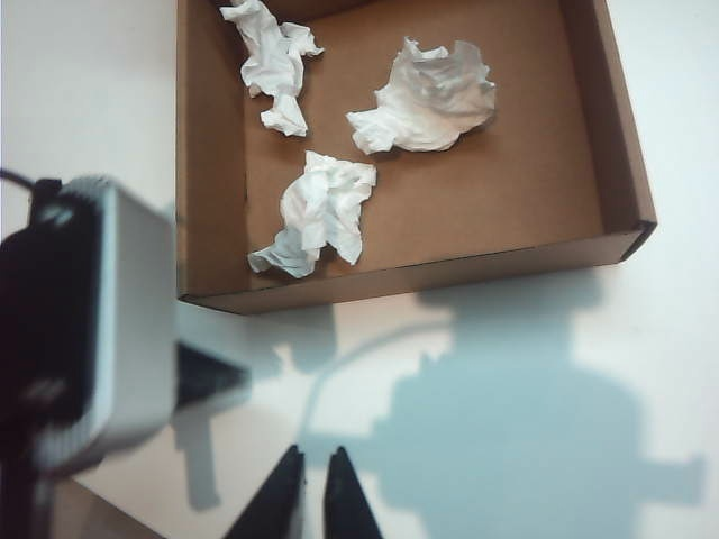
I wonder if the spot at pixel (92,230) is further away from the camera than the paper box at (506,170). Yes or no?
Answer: no
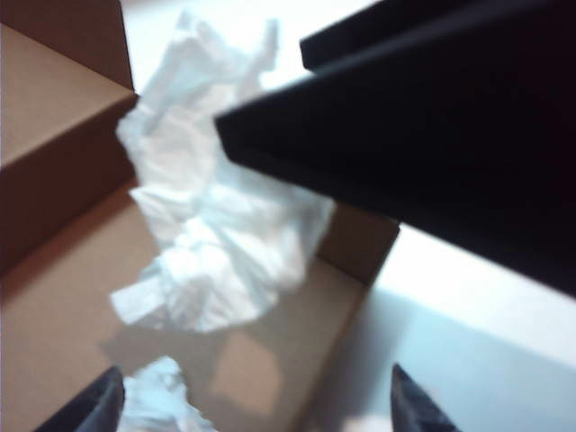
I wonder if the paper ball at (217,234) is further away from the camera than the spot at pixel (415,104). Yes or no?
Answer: yes
